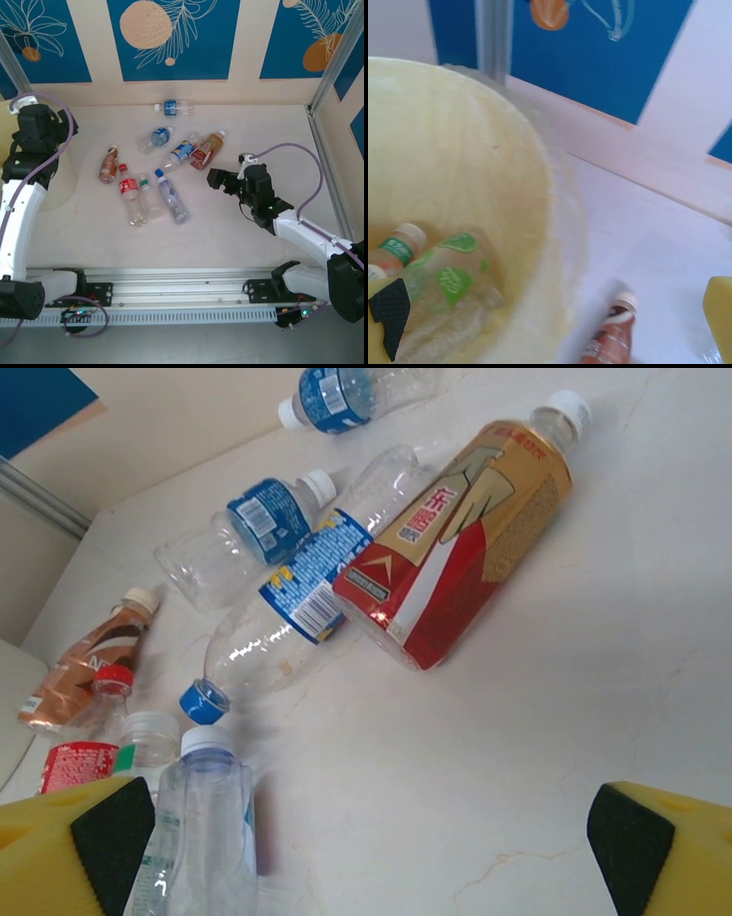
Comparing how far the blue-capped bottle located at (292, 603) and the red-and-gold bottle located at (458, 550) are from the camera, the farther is the blue-capped bottle.
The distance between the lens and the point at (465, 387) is 39.1 cm.
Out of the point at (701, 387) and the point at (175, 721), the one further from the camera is the point at (175, 721).
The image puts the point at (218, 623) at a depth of 41.0 cm.
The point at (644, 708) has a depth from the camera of 20.3 cm.
